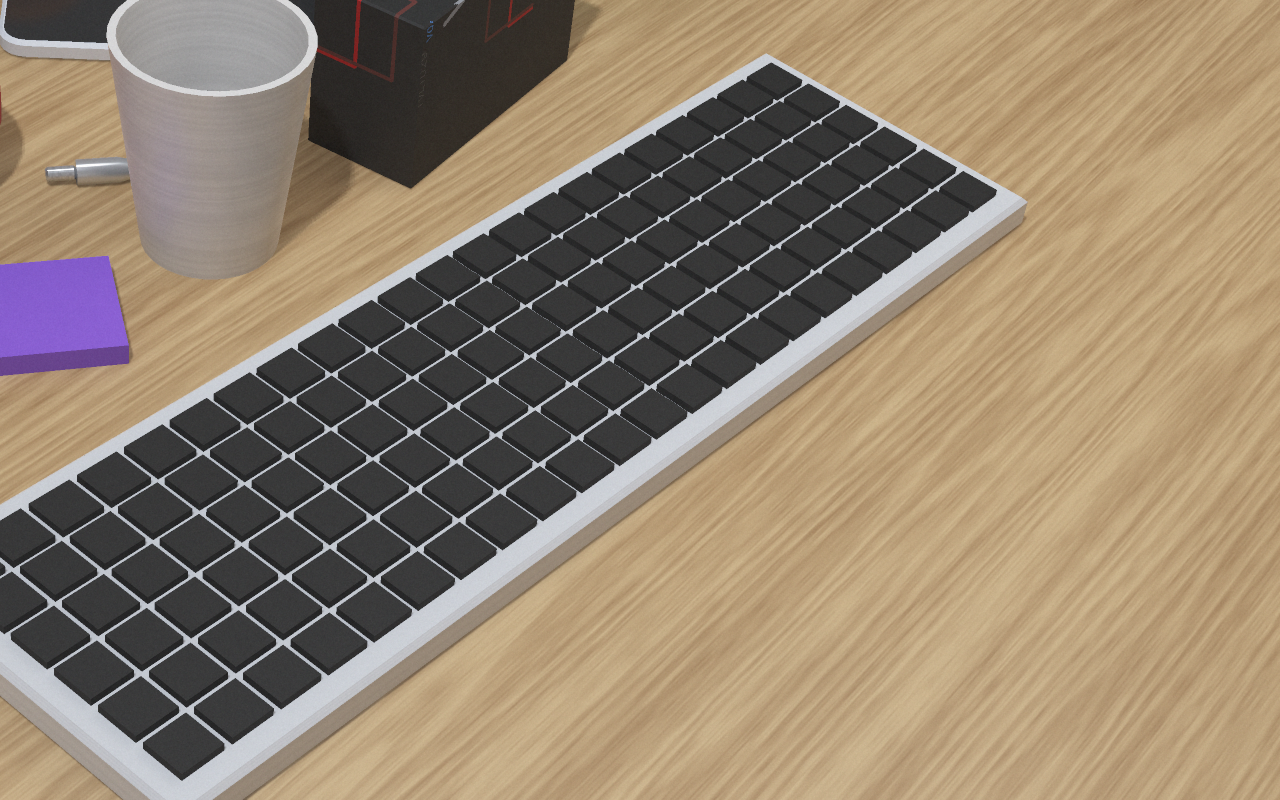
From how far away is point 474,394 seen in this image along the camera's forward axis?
2.687 ft

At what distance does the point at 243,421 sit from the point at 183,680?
0.378ft

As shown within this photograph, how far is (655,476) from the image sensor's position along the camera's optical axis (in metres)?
0.81

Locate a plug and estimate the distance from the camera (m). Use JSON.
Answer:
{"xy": [91, 171], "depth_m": 0.897}

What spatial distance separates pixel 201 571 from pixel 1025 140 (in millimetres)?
419

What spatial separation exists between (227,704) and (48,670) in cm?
5.3

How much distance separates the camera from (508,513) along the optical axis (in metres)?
0.78

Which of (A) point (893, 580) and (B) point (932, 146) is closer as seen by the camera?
(A) point (893, 580)

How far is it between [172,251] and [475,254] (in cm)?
10.6

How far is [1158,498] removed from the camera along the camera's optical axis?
33.46 inches

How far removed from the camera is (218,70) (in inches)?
34.49

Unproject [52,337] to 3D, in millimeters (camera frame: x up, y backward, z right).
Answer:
(21, -826, -197)

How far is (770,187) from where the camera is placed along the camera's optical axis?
0.93 m

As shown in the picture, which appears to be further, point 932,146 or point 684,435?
point 932,146

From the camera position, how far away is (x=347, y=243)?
35.33 inches

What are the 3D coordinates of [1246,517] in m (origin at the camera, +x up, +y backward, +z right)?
(-0.040, -0.848, 0.209)

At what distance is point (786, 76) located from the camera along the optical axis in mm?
986

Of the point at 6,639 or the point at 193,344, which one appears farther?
the point at 193,344
